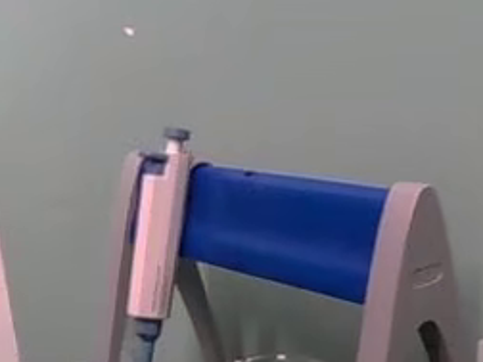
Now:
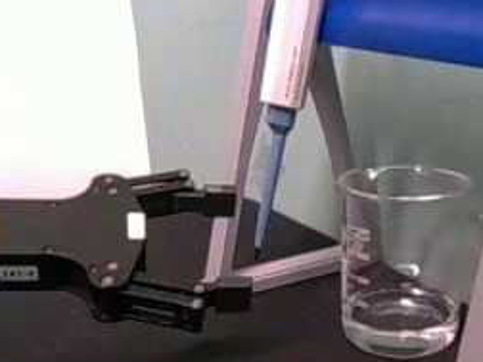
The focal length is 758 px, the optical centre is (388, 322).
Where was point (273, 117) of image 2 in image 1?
[141, 328]
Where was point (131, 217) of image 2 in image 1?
out of view
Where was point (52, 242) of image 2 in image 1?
out of view
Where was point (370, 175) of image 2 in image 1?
out of view
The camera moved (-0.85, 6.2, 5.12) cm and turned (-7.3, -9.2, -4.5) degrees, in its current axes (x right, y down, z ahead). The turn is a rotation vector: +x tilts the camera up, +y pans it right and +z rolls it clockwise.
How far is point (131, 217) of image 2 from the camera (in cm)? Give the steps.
Match in image 1: out of view, so can't triangulate
Depth by eye ≈ 38.2 cm
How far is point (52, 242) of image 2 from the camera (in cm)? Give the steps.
Match in image 1: out of view, so can't triangulate
Depth by eye ≈ 36.1 cm
